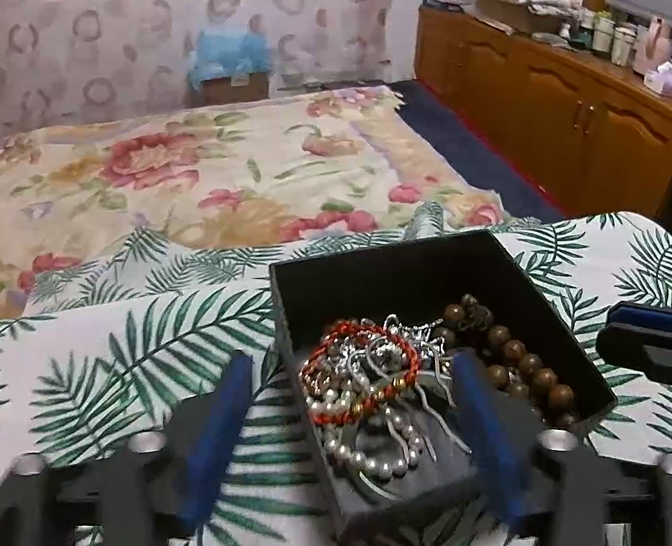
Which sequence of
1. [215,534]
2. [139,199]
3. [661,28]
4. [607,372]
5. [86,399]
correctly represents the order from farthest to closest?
[661,28]
[139,199]
[607,372]
[86,399]
[215,534]

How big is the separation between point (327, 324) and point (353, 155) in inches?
32.80

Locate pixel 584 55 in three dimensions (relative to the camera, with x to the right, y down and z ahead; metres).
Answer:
(0.935, -0.815, 1.262)

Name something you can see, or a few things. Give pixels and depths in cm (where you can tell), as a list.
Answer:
- floral bedspread (230, 167): 96.2 cm
- red-and-gold cord bracelet (362, 362)
- pearl bracelet (375, 456)
- palm-leaf cloth (112, 376): 21.9 cm
- black box (531, 310): 20.5 cm

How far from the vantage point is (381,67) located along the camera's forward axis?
198.8 centimetres

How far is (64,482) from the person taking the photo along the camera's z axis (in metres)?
0.066

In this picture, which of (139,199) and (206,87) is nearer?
(139,199)

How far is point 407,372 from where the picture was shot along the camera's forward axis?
0.187 meters

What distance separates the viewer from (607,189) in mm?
1200

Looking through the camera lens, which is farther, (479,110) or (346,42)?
(346,42)

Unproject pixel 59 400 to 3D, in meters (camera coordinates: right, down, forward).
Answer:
(-0.160, 0.075, 0.202)

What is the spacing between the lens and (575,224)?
1.105ft

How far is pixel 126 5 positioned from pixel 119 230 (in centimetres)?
133.6

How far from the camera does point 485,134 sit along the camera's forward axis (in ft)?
5.679

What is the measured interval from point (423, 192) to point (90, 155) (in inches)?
34.05

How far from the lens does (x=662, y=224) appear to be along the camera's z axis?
108.9cm

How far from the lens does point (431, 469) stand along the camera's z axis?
18.7 cm

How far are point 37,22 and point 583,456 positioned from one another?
2119 mm
